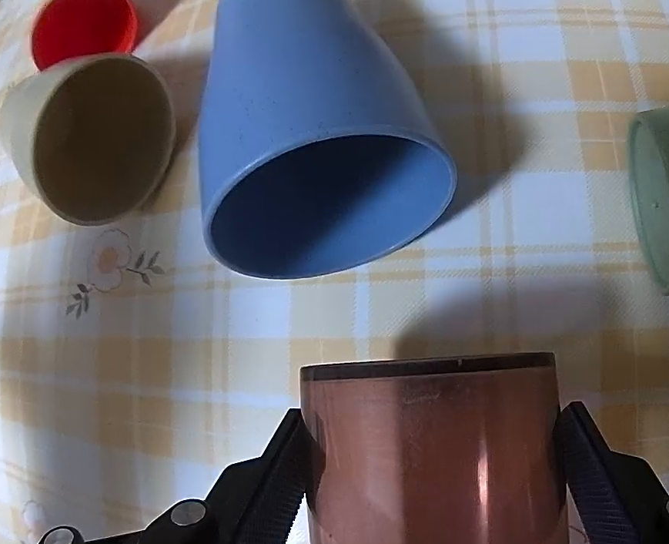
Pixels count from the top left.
Camera distance of the point at (399,48)? (Unit: inches) Reply in plain English.
Answer: Depth: 7.1 inches.
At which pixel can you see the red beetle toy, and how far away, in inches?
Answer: I can't spot any red beetle toy.
